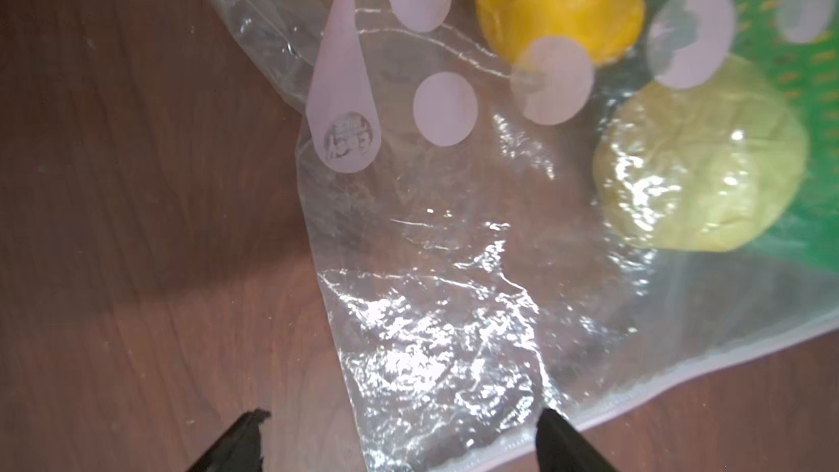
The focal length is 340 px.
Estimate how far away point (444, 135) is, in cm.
16.2
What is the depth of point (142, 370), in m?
0.14
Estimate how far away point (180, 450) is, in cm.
14.2
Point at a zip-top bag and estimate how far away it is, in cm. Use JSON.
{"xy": [437, 282], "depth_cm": 16.6}
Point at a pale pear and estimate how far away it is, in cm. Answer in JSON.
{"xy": [699, 166], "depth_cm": 12.7}
